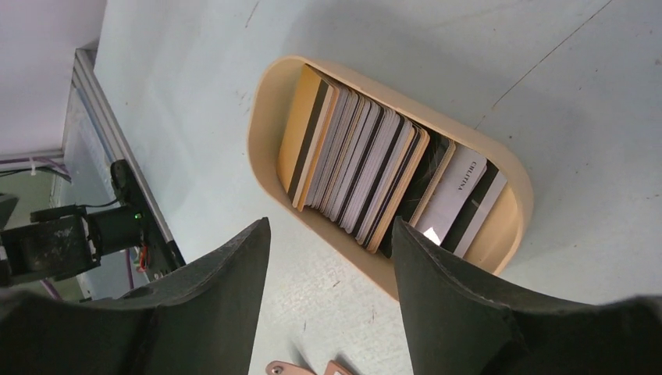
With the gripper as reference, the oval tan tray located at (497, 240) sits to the right.
